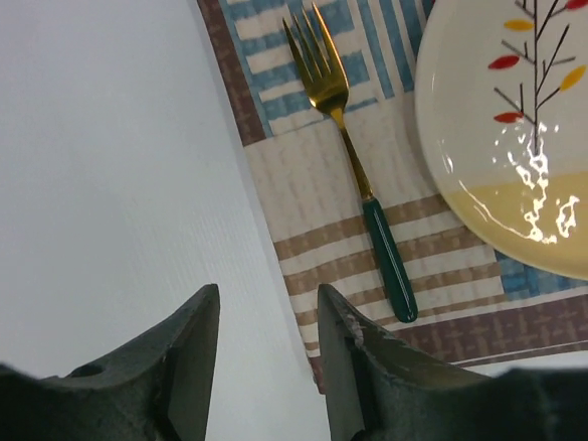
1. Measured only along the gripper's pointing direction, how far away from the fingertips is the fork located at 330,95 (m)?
0.131m.
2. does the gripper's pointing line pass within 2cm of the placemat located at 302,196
No.
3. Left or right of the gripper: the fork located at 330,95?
Right.
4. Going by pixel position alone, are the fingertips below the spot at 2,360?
No.
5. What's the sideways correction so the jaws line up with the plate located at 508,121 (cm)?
Right: 12.9cm.
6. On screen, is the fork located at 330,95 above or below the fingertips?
Above.
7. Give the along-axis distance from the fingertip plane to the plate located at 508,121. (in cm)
10.1cm.
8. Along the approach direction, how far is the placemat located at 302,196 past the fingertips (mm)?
96mm.
